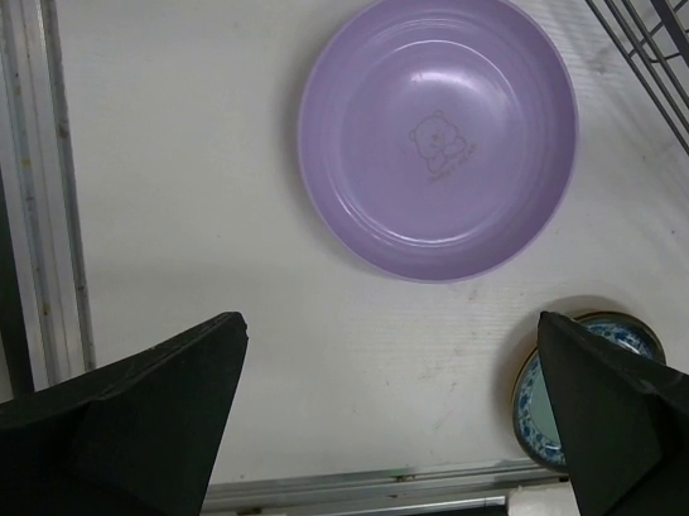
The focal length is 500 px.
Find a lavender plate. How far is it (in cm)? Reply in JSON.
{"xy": [438, 131], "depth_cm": 35.4}
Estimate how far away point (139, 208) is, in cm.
32.9
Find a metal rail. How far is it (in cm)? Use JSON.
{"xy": [25, 160], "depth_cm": 32.8}
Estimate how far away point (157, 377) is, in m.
0.100
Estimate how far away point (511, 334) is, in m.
0.416
